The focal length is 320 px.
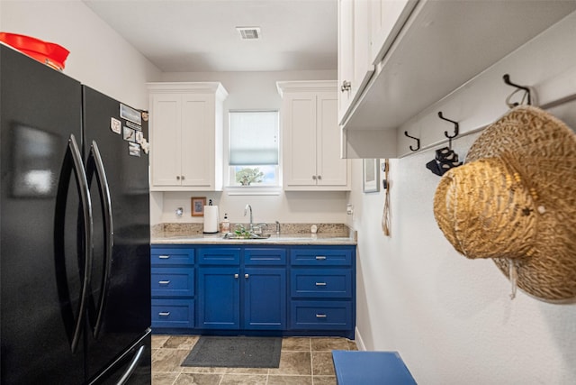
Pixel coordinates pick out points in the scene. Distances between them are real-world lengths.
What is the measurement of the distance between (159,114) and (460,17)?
341cm

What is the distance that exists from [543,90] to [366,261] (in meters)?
2.11

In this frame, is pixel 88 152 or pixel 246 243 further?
pixel 246 243

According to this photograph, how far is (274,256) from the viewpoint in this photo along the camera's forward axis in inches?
120

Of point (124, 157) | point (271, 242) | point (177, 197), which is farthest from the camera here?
point (177, 197)

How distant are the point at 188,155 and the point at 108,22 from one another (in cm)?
135

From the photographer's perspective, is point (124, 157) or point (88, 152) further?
point (124, 157)

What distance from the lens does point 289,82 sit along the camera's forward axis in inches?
131

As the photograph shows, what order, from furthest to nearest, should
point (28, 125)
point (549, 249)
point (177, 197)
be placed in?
1. point (177, 197)
2. point (28, 125)
3. point (549, 249)

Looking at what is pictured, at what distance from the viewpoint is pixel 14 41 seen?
4.05ft

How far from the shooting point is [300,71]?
12.1ft

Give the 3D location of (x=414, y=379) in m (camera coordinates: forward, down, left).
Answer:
(1.33, 0.77, -0.53)

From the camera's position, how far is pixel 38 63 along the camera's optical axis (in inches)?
39.2

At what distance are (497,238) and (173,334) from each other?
323cm

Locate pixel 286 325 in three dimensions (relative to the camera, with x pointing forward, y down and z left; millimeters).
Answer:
(3021, 1245, 13)

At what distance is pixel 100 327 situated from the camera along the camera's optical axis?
1.22 m

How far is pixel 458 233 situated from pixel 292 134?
2.96 metres

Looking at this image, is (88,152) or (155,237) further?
(155,237)

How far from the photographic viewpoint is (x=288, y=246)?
3.04m

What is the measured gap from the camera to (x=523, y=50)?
618mm

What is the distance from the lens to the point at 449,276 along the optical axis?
105cm

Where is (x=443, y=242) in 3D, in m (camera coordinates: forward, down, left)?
(1.10, 0.17, -0.53)

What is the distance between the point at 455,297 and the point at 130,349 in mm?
1349
